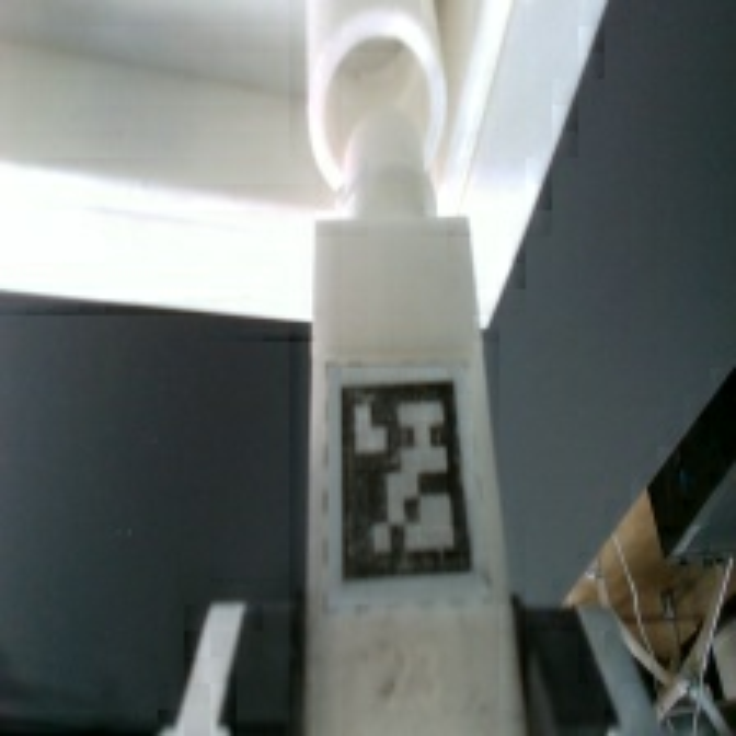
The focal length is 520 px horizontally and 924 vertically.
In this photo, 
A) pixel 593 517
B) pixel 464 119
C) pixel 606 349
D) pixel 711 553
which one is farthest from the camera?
pixel 711 553

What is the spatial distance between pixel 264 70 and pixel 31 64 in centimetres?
5.9

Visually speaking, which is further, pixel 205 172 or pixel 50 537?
pixel 50 537

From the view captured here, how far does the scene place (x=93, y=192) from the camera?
12.9 centimetres

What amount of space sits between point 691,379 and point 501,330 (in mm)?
104

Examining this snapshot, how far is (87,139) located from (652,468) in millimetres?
282

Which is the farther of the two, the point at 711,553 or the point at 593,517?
the point at 711,553

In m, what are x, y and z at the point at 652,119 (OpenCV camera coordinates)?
(0.092, -0.045, 0.171)

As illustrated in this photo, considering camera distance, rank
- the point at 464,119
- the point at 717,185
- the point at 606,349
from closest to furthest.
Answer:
the point at 464,119 → the point at 717,185 → the point at 606,349

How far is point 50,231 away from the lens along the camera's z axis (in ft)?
0.436

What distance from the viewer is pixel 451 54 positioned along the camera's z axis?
0.130m

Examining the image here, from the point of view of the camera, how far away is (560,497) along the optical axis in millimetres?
293

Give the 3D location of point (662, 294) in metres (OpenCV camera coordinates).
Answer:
(0.119, -0.016, 0.215)

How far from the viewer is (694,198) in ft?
0.624

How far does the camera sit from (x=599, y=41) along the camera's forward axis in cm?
15.5

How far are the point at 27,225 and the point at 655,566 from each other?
8.284 feet

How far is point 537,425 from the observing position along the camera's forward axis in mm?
254

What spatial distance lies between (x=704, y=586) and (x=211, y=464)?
9.034ft

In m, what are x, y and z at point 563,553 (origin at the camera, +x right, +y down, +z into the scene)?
(0.121, 0.068, 0.331)

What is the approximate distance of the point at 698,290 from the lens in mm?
216

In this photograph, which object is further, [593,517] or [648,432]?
[593,517]

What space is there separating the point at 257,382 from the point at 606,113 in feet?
0.470

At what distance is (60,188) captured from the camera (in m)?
0.128
